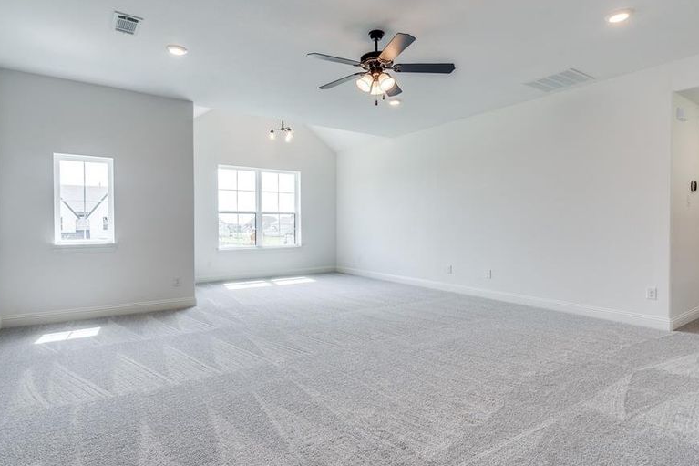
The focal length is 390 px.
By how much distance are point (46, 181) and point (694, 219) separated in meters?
7.45

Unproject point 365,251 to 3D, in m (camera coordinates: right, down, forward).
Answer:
(0.34, 0.38, 8.36)

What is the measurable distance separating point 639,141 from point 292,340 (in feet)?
14.0

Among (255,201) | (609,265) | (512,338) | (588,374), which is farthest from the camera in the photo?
(255,201)

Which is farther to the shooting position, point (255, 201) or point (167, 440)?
point (255, 201)

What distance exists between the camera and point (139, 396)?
256cm

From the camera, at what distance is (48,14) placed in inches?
118

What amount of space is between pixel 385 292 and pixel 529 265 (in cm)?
220

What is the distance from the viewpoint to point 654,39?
3563mm

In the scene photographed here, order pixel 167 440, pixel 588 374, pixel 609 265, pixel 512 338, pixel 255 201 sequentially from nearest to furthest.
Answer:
1. pixel 167 440
2. pixel 588 374
3. pixel 512 338
4. pixel 609 265
5. pixel 255 201

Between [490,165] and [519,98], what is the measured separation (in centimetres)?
103

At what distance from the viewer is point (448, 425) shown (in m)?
2.22

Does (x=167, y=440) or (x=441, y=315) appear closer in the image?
(x=167, y=440)

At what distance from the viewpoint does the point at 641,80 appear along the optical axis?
4305 millimetres

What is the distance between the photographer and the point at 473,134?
19.9 feet

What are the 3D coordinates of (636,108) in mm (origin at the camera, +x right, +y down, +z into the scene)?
(3128, -1364, 4350)

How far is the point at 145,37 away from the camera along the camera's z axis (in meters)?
3.40

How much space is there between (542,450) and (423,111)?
4761mm

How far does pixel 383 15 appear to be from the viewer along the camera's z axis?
3.06m

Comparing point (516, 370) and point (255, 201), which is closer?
point (516, 370)

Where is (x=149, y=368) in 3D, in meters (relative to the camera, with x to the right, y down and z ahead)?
(-1.57, 1.06, 3.05)

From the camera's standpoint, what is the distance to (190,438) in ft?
6.74

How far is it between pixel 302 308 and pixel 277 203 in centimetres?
376
